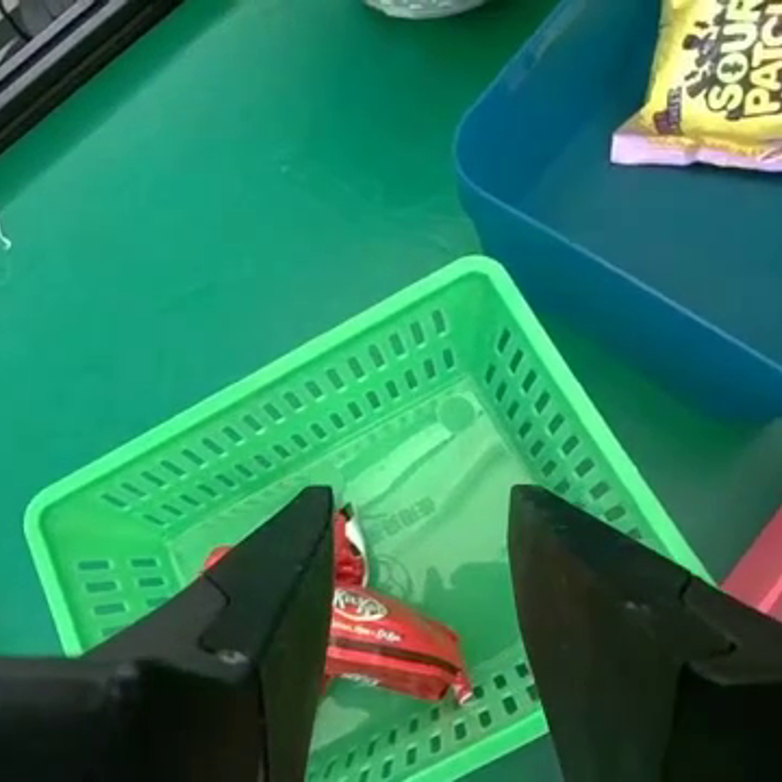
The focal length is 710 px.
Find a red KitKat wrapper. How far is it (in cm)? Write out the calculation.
Location: (396, 650)
Endpoints: (391, 689), (411, 609)
Apparent span = sqrt((411 - 391)**2 + (689 - 609)**2) = 82 px
Real span ~ 2.3 cm
Depth = focal length * real span / apparent span = 710 * 2.3 / 82 = 19.9 cm
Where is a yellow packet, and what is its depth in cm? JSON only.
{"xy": [763, 61], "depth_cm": 22.2}
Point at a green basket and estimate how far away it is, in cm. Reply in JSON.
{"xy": [424, 409], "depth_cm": 23.9}
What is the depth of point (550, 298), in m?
0.23
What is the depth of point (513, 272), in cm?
22.9
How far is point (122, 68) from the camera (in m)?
0.32
